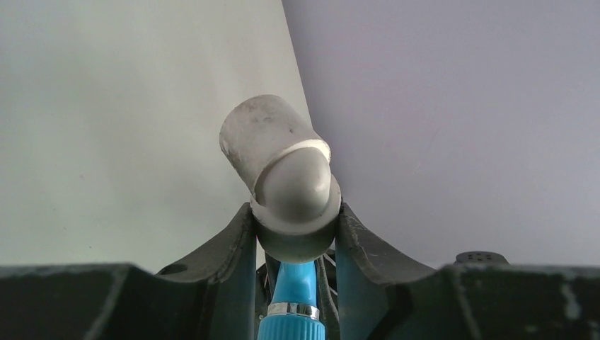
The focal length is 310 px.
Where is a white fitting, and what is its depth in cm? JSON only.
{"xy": [278, 154], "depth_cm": 11.1}
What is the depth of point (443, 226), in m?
0.800
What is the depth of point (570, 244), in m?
0.673
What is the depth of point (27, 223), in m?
0.317
